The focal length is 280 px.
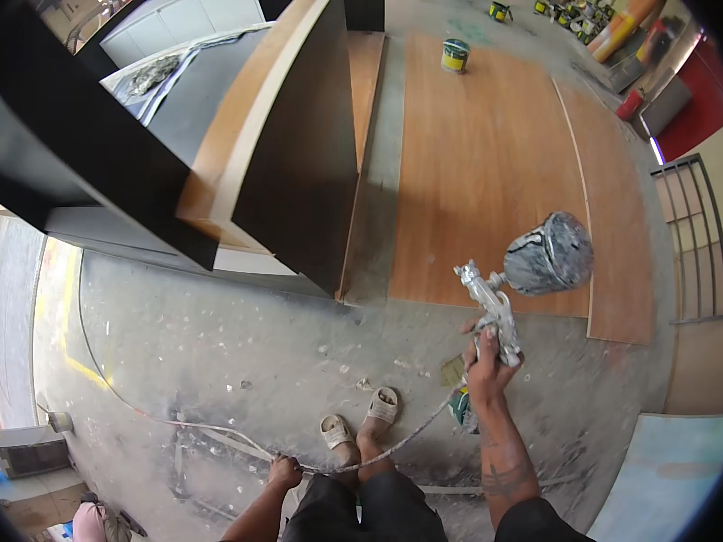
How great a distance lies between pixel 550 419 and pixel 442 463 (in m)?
0.604

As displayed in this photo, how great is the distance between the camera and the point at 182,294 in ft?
3.787

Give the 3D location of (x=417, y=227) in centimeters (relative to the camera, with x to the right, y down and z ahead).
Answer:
(24.5, -18.8, 118.2)

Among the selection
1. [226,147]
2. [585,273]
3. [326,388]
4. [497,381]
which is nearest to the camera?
[585,273]

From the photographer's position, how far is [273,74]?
27.4cm

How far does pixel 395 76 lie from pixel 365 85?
0.235 m

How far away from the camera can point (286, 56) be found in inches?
11.05

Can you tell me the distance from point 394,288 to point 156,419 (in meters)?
1.422

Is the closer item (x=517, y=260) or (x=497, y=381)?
(x=517, y=260)

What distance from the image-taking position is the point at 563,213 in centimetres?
22.2

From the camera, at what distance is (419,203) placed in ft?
3.934

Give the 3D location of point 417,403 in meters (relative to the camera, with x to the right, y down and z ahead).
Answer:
(0.241, 0.561, 1.068)

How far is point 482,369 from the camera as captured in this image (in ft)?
0.984

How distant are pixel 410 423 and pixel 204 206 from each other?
44.07 inches

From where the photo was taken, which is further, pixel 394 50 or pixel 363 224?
pixel 394 50

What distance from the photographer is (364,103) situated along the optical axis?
4.200 ft

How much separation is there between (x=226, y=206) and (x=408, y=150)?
1208mm

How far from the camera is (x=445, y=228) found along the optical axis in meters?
1.169

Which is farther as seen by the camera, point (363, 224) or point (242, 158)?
point (363, 224)

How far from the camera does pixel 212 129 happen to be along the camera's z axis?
26.3 cm

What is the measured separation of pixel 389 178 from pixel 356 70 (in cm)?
73.6

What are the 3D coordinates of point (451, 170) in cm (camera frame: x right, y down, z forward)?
(43.3, -47.8, 122.2)

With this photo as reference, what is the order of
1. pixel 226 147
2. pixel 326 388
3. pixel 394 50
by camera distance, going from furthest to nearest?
1. pixel 394 50
2. pixel 326 388
3. pixel 226 147
